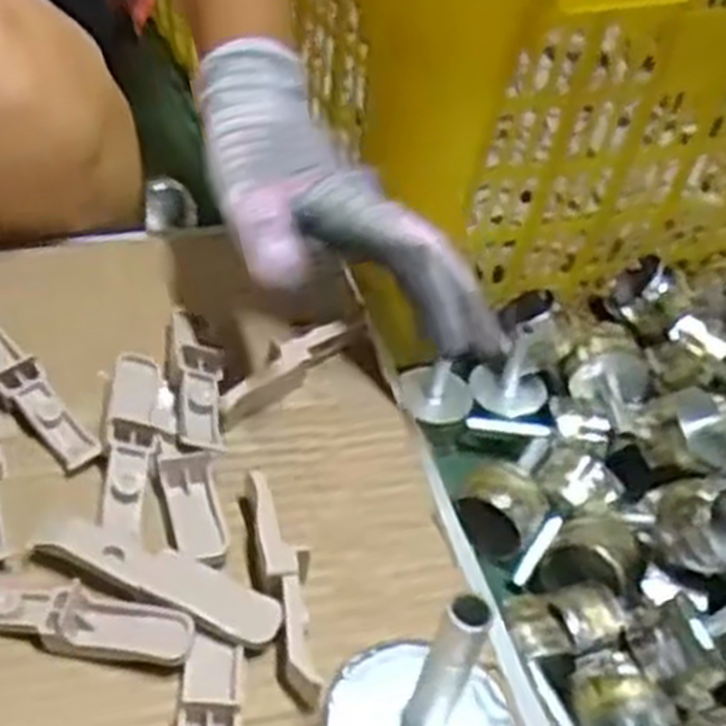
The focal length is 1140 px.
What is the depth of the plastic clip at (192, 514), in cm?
45.7
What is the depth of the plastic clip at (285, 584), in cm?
43.1
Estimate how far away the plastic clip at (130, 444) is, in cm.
47.2
